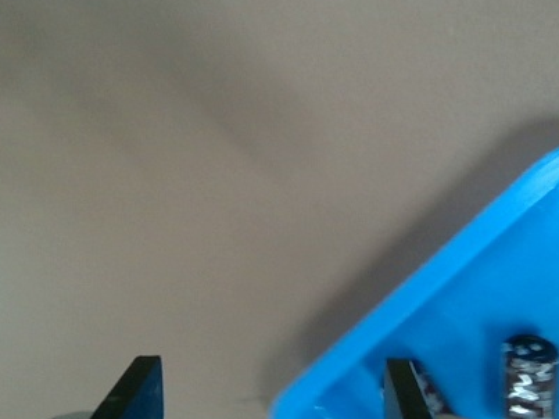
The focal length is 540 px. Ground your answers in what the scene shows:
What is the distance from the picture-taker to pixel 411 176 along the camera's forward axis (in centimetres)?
29.8

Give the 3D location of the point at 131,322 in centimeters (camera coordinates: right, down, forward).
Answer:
(-9.9, 7.5, 36.6)

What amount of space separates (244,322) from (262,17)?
18.6 centimetres

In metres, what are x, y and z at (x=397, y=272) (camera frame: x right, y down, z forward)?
(0.070, 0.037, 0.316)

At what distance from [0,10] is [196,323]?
0.225m

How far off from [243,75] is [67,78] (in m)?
0.109

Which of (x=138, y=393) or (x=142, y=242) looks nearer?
(x=138, y=393)

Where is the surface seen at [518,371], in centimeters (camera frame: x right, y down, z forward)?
(13.0, 8.8, 28.8)

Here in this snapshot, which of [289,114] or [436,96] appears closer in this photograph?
[436,96]

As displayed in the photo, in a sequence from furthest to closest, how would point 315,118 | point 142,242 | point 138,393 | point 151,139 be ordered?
point 142,242
point 151,139
point 315,118
point 138,393

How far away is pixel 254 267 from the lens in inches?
13.18

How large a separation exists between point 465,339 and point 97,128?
0.254m

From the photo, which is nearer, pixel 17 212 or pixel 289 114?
pixel 289 114

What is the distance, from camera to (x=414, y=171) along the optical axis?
0.973 ft

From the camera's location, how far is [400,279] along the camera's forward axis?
31.7cm

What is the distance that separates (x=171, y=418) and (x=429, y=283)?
214 mm

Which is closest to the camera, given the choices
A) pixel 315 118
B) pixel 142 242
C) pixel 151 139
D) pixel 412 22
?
pixel 412 22

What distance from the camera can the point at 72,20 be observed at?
0.314 metres

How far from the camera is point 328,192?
0.311 m

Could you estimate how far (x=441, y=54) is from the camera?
276 mm

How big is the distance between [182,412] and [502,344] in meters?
0.218

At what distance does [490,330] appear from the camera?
1.017ft

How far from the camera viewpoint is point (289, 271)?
1.086 feet
